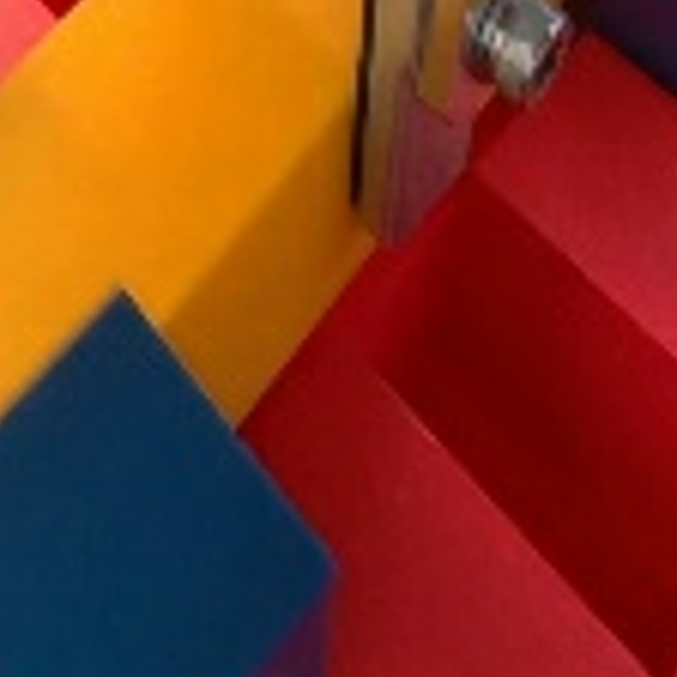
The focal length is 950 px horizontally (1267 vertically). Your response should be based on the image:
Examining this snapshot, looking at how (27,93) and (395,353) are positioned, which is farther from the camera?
(395,353)

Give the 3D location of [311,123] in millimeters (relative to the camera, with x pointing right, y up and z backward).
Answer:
(-4, 20, -119)

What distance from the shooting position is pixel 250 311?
0.126 metres

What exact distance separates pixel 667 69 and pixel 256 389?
0.088 meters

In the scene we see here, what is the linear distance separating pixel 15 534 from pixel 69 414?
1.0 cm

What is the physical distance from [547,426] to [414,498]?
57mm

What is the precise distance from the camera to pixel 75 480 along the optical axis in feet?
0.288

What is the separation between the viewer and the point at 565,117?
172 millimetres

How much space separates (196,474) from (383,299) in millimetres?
89

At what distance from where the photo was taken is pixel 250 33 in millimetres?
125

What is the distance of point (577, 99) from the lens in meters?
0.174

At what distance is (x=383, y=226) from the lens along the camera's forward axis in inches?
5.20

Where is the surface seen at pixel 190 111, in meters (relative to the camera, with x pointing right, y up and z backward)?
(-0.019, 0.022, -0.120)

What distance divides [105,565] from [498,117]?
122mm

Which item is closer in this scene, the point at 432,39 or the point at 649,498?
the point at 432,39

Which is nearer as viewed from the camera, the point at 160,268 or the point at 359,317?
the point at 160,268

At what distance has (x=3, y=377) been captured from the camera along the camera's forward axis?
105 mm

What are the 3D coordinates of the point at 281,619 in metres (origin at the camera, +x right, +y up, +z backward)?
(-0.005, -0.018, -0.084)

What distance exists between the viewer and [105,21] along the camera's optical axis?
4.93 inches

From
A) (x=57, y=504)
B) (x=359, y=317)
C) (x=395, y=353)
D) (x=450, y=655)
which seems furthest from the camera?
(x=395, y=353)

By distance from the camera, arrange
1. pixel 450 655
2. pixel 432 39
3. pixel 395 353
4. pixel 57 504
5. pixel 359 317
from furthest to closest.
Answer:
pixel 395 353
pixel 359 317
pixel 450 655
pixel 432 39
pixel 57 504

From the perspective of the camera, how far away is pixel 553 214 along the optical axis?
16.4 cm

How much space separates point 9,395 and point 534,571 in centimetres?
7.8
